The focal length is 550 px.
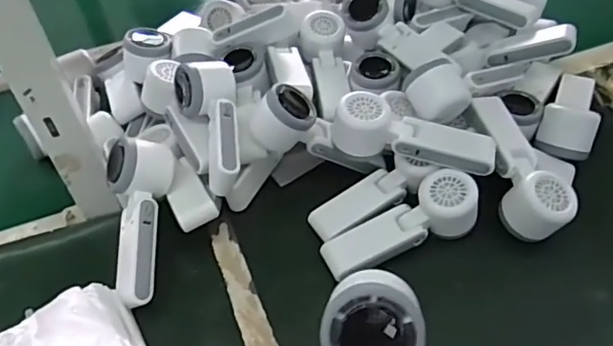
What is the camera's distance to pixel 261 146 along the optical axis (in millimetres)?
584

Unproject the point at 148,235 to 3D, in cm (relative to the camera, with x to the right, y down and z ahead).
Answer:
(-15.3, 6.0, 52.8)

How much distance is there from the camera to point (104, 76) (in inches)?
29.23

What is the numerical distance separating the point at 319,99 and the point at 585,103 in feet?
1.06

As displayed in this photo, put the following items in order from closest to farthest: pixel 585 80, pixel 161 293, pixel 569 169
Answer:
pixel 161 293
pixel 569 169
pixel 585 80

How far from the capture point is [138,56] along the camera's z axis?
688 mm

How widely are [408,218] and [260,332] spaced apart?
185mm

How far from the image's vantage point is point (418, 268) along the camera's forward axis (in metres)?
0.61

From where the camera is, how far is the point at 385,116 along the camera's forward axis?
0.55 meters

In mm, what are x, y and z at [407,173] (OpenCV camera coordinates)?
(107, 0, 579)

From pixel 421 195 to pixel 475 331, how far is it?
0.494 feet

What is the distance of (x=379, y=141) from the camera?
568mm

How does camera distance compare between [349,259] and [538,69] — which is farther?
[538,69]

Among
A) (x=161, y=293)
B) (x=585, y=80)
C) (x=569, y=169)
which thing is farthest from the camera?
(x=585, y=80)

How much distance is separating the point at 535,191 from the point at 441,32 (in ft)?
0.87

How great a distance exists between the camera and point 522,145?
1.871ft

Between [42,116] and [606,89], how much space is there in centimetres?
67.8

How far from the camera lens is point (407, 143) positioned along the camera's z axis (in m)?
0.56

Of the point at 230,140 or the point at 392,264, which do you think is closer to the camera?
the point at 230,140

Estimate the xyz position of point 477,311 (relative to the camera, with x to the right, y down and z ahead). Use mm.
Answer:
(176, 143, 562)

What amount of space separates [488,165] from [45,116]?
42.8 cm

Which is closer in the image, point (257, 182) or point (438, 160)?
point (438, 160)

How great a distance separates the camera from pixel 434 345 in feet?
1.93
